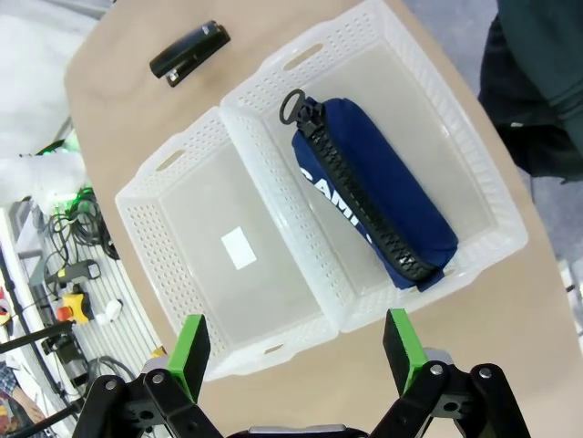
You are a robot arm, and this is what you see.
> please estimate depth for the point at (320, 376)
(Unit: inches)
16.7 in
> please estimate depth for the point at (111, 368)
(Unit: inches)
31.0 in
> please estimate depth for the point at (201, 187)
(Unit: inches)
17.9 in
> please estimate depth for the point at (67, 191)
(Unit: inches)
27.6 in
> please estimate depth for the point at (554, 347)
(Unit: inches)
12.1 in
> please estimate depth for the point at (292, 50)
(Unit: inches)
12.2 in
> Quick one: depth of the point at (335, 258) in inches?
15.4 in
